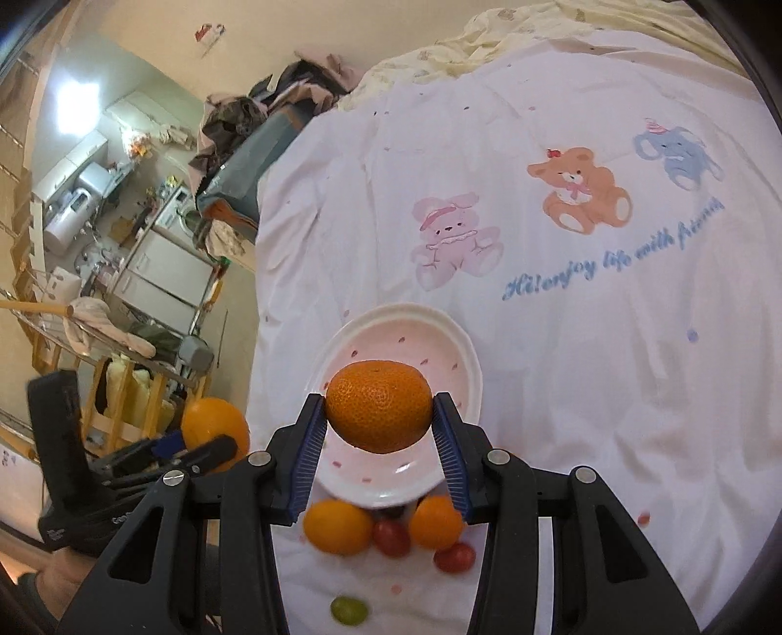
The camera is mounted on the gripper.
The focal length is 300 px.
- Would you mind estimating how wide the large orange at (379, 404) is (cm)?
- Around 4.1cm, I'd say.
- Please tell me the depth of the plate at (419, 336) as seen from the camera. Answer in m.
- 0.299m, roughly.
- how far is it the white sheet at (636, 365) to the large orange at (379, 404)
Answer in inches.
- That's roughly 8.0in.
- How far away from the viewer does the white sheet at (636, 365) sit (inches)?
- I'd estimate 6.4in.
